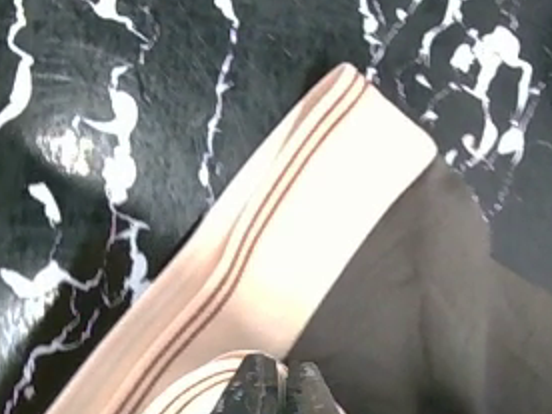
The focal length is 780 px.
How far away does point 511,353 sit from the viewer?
26.8 centimetres

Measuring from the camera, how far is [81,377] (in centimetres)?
21.0

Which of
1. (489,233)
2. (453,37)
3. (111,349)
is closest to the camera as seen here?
(111,349)

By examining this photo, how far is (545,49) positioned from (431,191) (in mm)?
60

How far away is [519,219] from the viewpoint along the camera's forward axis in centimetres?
26.2

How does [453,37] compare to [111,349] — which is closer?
[111,349]

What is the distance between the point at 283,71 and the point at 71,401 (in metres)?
0.107

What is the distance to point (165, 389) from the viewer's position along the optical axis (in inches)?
8.58

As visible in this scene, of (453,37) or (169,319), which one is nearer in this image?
(169,319)

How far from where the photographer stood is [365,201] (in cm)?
23.1

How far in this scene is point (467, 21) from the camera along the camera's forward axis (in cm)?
23.8

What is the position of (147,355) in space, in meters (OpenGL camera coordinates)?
(-0.036, -0.041, -0.214)

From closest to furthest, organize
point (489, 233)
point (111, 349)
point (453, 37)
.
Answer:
point (111, 349) → point (453, 37) → point (489, 233)

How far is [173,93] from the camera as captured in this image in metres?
0.206

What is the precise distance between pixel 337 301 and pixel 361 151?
46mm

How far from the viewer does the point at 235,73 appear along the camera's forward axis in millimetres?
212

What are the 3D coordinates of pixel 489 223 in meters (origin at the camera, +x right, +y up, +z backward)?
(0.071, -0.006, -0.257)

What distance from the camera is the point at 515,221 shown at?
0.262m

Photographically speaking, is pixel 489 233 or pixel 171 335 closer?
pixel 171 335

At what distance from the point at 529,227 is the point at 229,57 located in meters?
0.122

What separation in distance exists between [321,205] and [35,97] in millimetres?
83

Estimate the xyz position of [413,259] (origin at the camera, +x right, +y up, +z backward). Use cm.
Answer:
(4.3, -1.7, -24.4)

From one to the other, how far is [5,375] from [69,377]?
0.017m
